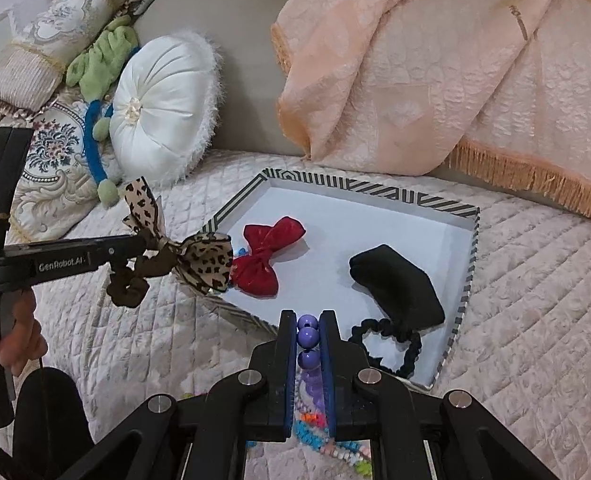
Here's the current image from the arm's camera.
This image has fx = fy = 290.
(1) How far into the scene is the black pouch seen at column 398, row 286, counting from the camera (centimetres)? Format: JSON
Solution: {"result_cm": 25.5}
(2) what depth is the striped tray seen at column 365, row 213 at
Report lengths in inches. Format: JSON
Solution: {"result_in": 15.2}
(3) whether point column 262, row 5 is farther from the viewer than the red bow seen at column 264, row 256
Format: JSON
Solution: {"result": true}
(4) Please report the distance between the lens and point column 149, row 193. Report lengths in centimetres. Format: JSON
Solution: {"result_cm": 25.2}
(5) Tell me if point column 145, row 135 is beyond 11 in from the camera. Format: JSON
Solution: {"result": true}
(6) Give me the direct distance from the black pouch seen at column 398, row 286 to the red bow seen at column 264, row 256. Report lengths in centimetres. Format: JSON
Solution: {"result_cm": 16.2}
